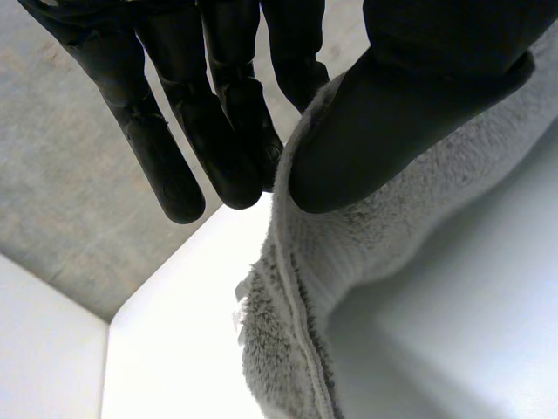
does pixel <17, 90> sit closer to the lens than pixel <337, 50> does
yes
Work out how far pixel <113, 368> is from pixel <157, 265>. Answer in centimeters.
23.0 cm
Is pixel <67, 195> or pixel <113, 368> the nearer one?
pixel <113, 368>
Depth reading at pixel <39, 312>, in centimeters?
56.5 cm
